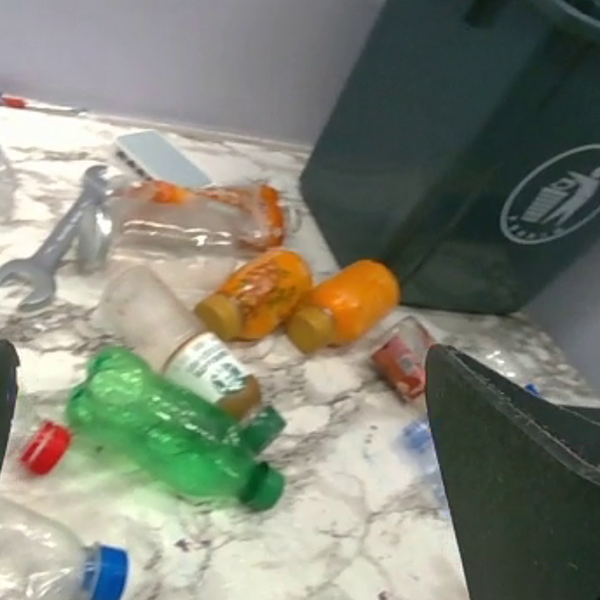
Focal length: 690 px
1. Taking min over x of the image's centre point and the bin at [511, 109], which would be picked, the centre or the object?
the centre
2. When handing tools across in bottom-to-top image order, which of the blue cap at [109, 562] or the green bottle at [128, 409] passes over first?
the blue cap
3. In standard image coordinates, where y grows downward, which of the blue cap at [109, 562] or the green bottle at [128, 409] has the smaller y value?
the green bottle
